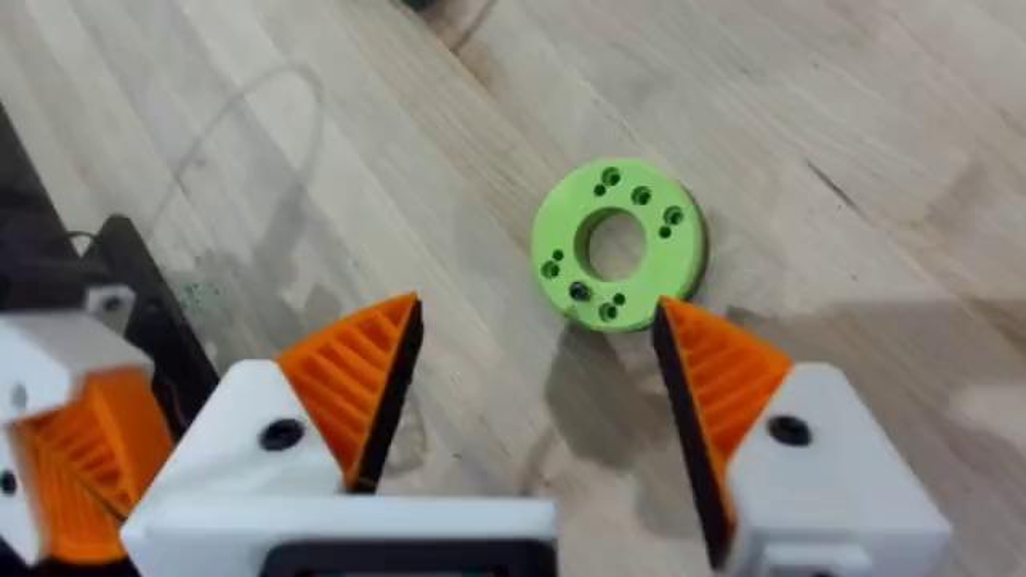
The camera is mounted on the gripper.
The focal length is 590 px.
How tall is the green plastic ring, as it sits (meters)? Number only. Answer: 0.020
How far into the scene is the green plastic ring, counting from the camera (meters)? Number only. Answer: 0.281
